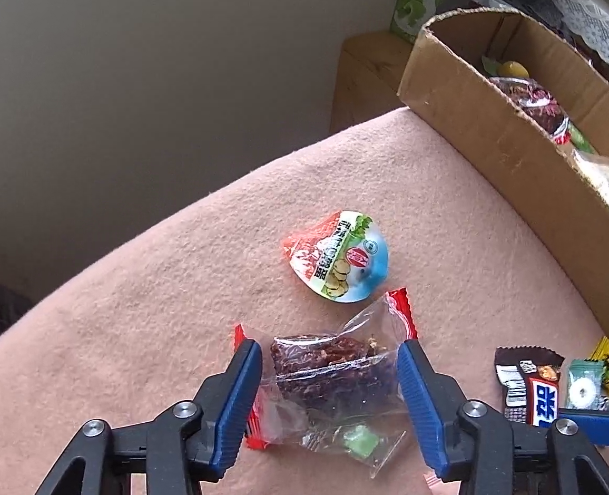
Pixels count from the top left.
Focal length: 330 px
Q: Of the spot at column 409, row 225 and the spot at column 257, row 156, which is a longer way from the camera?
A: The spot at column 257, row 156
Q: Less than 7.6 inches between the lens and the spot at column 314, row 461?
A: Yep
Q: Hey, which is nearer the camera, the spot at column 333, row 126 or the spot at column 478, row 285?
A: The spot at column 478, row 285
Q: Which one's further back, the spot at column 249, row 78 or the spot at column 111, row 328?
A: The spot at column 249, row 78
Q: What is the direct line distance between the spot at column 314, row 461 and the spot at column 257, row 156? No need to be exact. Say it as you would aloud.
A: Thirty-two inches
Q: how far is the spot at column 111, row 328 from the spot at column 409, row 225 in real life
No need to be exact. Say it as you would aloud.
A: Six inches
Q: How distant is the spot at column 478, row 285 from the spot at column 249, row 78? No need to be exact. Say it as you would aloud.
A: Twenty-five inches
